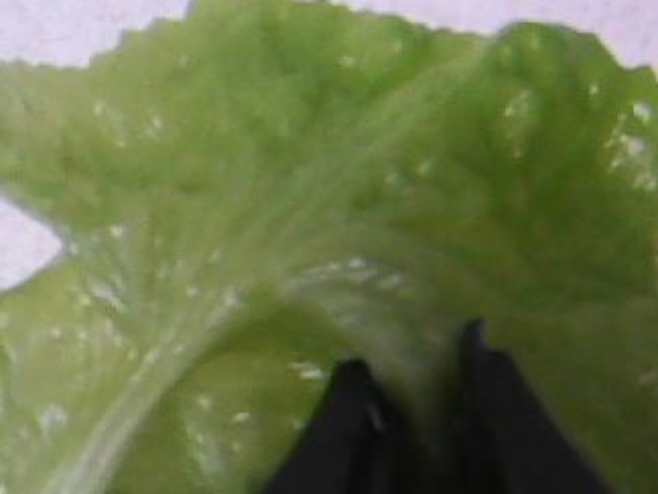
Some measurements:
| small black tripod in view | no |
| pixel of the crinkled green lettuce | (315, 208) |
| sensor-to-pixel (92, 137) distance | 14.0 cm |
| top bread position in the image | top bread not visible |
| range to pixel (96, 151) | 13.9 cm |
